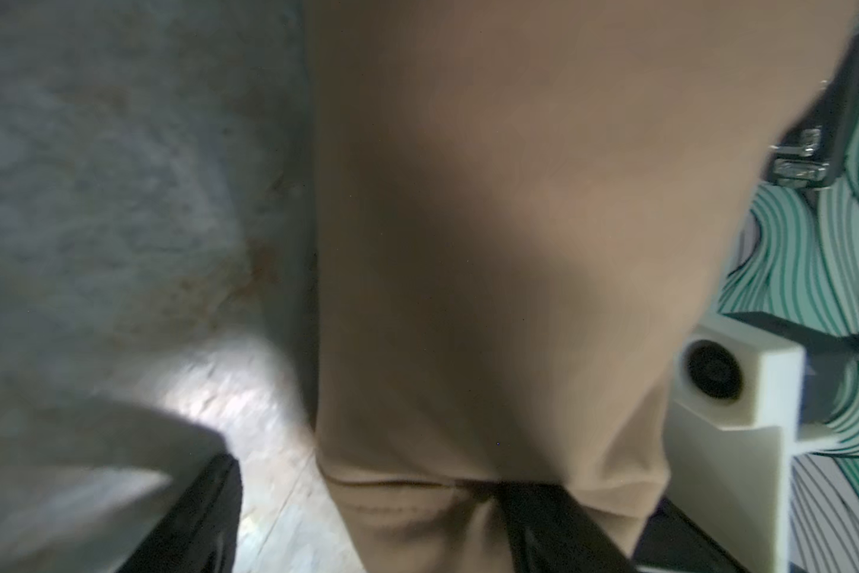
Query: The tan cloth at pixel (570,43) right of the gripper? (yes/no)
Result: yes
